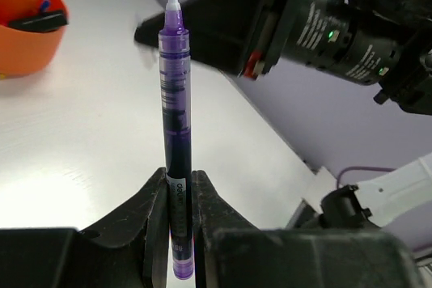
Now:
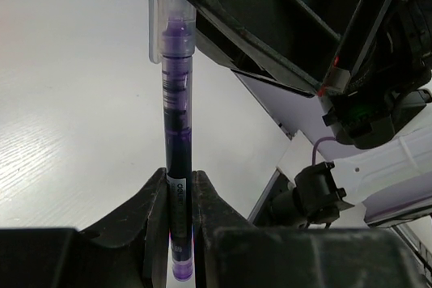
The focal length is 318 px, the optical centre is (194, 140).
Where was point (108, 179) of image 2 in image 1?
hidden
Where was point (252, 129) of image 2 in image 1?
[277, 163]
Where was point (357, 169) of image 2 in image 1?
[380, 190]
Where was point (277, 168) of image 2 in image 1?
[303, 200]
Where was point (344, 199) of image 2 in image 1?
[370, 219]
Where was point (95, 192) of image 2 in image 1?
hidden
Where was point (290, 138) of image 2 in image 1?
[315, 173]
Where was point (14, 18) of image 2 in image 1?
[73, 60]
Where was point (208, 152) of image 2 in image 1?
[236, 180]
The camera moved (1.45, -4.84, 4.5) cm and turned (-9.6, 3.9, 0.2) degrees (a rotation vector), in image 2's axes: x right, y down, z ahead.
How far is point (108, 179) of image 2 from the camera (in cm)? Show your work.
In image 1: hidden, so can't triangulate
Depth by eye ~ 41.7 cm
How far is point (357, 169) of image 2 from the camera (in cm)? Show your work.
In image 1: (380, 190)
Lens distortion: small
Without the rotation = (380, 190) rotated by (9.6, -3.9, -0.2) degrees = (350, 135)
Shift in y = 135 - 169 = -34 px
Pixels from centre = 135 - 140 = -5 px
Depth = (focal length * move down - pixels from centre * move ahead) / shift = (318 * (-4.84) - (-5) * 4.5) / (-34) = (-1539.12 - (-22.5)) / (-34) = -1516.62 / (-34) = 44.6 cm
